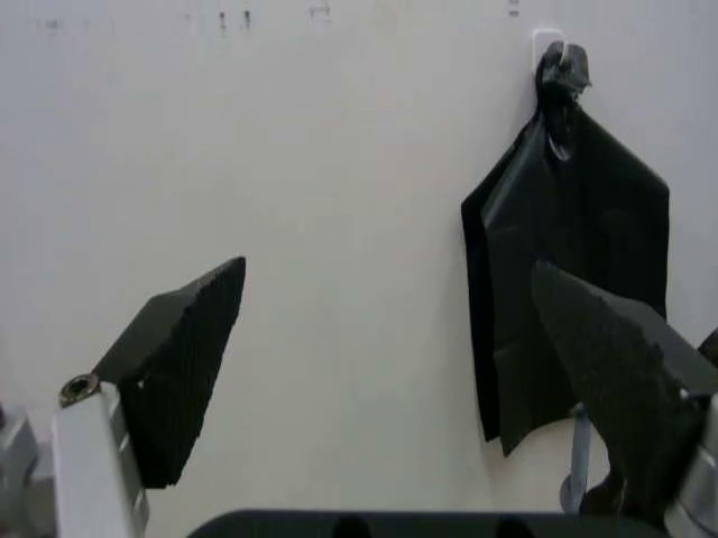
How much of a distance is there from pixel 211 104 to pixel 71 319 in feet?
0.86

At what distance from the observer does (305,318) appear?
1.617 feet

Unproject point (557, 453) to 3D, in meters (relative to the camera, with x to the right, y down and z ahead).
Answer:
(0.315, 0.216, 0.576)

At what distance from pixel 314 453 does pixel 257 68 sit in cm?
39.3

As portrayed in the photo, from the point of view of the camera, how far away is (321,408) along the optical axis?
1.648ft

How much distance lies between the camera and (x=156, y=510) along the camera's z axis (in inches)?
18.53

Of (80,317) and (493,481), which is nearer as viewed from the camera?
(80,317)

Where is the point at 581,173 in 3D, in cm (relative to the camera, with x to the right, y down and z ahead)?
(32.3, -10.7, 52.5)

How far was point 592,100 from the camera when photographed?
55.6cm

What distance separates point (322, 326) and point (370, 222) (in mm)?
126

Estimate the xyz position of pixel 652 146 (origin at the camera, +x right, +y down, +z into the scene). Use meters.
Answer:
(0.469, -0.151, 0.579)

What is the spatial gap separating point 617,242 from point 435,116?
0.30m

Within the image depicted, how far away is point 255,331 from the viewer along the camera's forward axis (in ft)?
1.58

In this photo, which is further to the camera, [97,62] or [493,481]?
[493,481]

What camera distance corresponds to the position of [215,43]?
17.95 inches

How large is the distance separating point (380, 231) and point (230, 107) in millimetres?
231

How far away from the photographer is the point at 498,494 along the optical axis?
0.56m

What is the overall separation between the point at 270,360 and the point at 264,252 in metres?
0.11

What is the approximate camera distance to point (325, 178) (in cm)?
48.9

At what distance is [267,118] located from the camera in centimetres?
47.2
